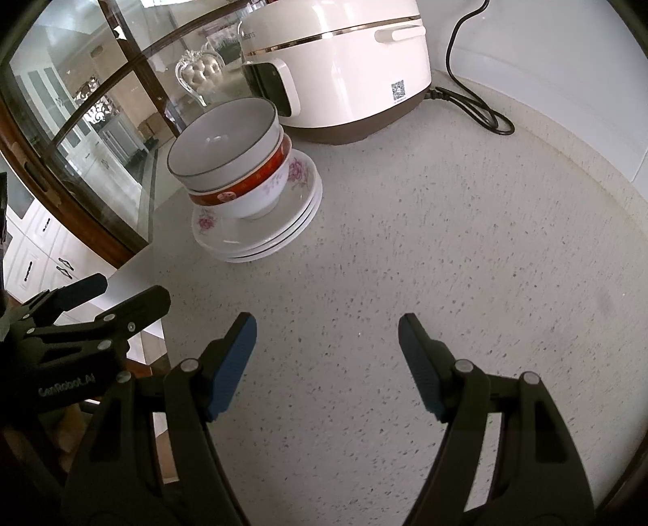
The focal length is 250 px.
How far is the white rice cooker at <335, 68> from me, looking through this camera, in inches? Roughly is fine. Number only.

8

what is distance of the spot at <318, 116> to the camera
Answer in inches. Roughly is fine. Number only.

9

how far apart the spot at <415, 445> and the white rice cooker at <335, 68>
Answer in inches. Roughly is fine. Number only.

13

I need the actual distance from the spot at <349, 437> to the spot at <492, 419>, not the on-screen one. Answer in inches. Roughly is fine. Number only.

4

